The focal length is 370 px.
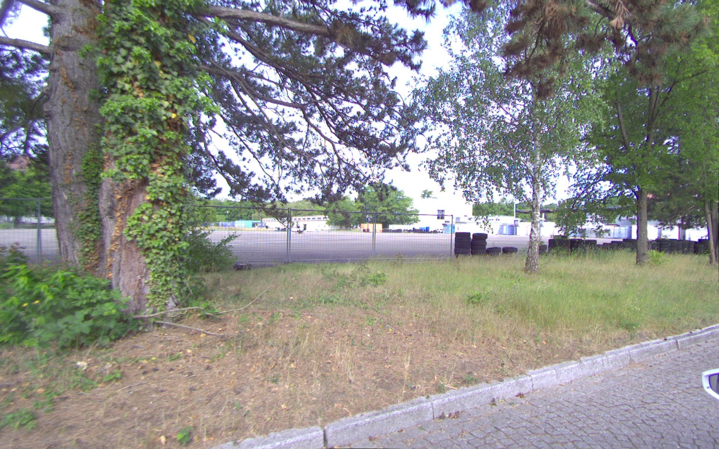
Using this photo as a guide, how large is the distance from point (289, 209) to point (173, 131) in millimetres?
9462

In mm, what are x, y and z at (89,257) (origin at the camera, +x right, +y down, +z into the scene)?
(-3935, 424, 5318)

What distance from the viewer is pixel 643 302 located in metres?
6.48

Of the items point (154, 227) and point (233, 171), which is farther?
point (233, 171)

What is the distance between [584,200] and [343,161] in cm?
980

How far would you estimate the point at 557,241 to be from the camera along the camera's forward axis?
16353mm

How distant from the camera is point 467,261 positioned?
33.8 feet

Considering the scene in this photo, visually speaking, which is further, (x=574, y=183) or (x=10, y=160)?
(x=574, y=183)

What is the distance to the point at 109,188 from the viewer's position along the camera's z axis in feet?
12.5

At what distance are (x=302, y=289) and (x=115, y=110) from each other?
12.8 ft

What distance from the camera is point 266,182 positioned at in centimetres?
1063

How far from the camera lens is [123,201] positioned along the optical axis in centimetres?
377

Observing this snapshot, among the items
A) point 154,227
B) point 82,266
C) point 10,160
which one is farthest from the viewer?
point 10,160

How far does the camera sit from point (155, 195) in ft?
12.5

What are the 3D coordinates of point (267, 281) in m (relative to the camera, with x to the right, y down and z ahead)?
(-1.98, 1.09, 7.70)

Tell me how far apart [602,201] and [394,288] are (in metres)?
11.4

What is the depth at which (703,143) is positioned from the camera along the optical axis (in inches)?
452

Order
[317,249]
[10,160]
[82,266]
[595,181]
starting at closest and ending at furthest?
[82,266]
[10,160]
[595,181]
[317,249]

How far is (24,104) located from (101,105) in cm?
669

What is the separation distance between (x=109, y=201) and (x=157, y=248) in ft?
2.17

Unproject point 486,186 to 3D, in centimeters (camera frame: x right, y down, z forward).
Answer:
(368, -116, 1092)

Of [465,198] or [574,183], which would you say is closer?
[465,198]

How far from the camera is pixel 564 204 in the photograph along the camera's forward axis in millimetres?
16183
